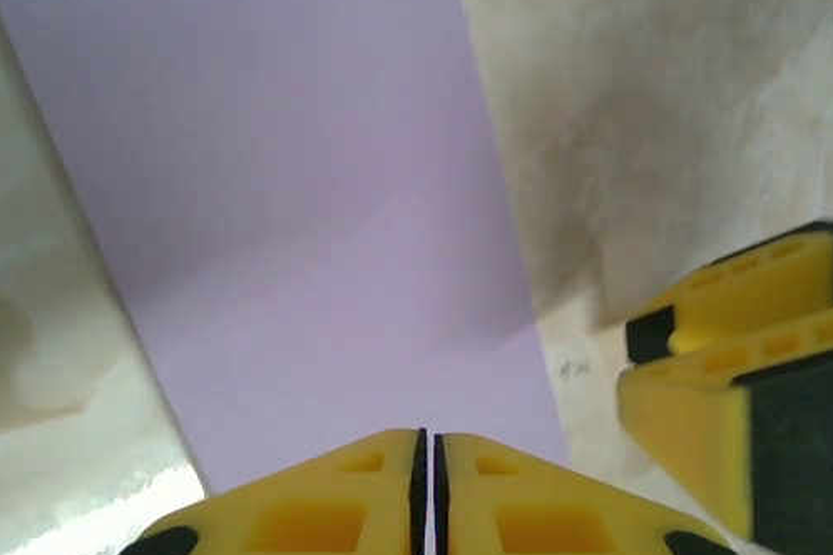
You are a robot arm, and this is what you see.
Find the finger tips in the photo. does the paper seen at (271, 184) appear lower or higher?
higher

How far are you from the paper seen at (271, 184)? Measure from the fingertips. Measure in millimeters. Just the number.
68

